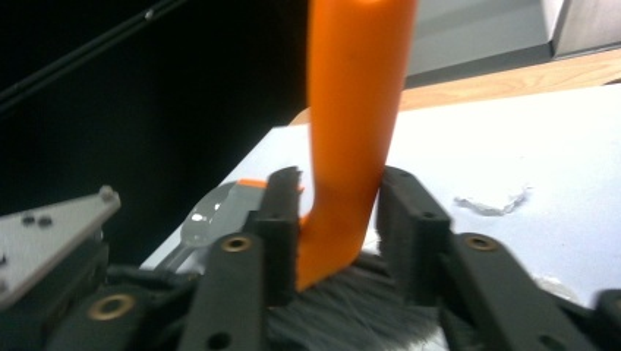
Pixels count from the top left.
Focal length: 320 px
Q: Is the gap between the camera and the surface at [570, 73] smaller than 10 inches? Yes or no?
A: no
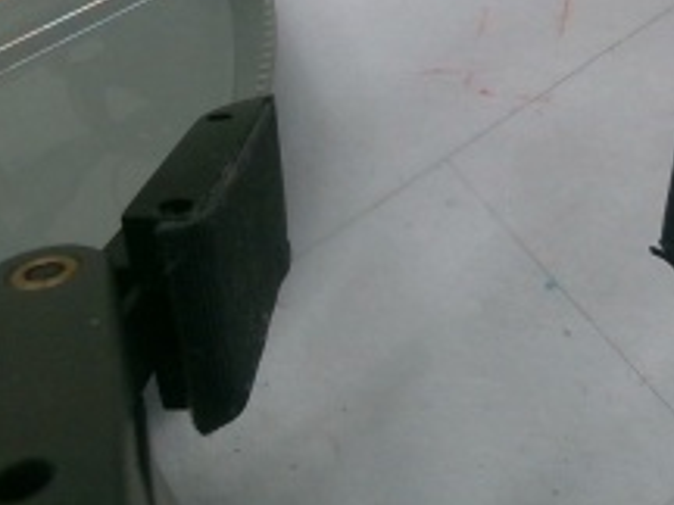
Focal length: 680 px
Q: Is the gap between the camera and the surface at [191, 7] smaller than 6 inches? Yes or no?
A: no
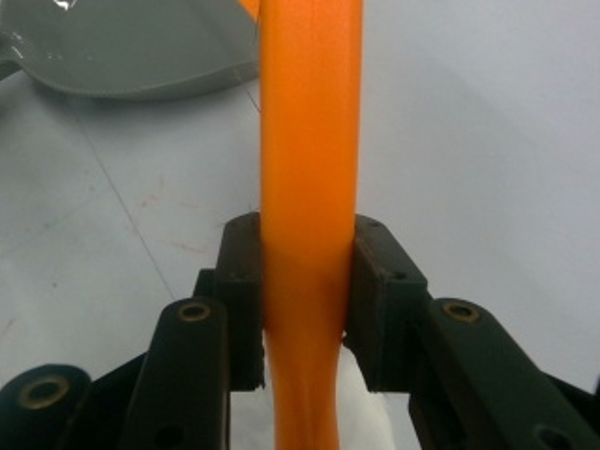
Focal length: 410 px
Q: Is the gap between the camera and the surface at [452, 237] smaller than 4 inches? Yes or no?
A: no
